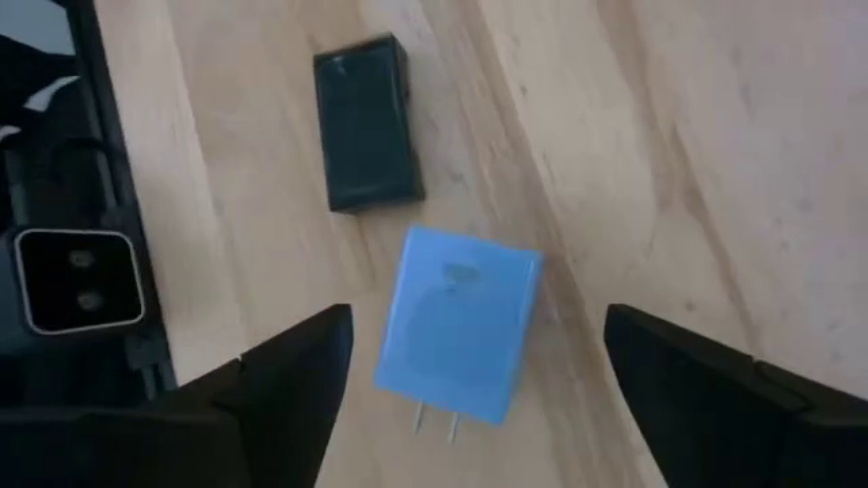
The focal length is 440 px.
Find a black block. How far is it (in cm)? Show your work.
Pixel: (364, 124)
Edge pixels: (356, 45), (377, 203)
Size in the image = √((377 - 356)² + (203 - 45)²) = 159 px
Real size ≈ 6.0 cm
Depth = focal length · real size / size in the image = 440 · 6.0 / 159 = 16.6 cm
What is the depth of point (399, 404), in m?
0.170
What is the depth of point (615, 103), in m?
0.148
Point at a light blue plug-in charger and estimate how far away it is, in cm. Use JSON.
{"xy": [460, 332], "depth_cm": 13.3}
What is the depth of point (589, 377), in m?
0.148
